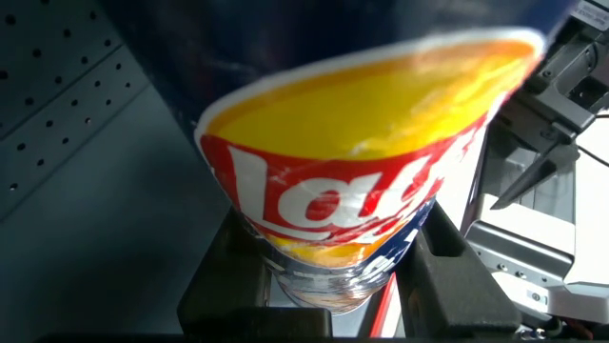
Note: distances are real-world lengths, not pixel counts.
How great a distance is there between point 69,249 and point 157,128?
5.16 inches

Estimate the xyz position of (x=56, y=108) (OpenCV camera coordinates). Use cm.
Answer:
(-19.6, -5.2, 24.4)

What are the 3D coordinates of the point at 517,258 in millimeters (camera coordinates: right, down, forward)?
(252, 101, 368)

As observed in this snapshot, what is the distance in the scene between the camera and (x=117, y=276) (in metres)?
0.25

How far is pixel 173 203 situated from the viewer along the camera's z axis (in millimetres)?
285

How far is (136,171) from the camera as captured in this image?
29.1cm

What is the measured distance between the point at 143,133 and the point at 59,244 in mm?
119

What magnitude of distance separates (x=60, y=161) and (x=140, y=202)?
0.08 meters

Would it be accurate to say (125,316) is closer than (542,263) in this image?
Yes

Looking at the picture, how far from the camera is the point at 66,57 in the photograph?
0.23 meters

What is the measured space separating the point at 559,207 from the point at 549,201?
1.3 centimetres

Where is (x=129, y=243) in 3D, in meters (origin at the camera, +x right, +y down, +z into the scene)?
(-0.149, 0.059, 0.264)

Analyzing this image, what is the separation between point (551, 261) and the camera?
35.4cm

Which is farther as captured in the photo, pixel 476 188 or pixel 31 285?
pixel 476 188

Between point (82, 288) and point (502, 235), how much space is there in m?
0.43

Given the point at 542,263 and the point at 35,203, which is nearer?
the point at 35,203

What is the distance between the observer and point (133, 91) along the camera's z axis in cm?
31.5

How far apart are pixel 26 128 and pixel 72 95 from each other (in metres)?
0.04

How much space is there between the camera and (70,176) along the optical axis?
27.8 cm

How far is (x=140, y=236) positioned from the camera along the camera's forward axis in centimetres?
26.8

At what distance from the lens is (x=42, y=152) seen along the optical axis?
0.827 ft
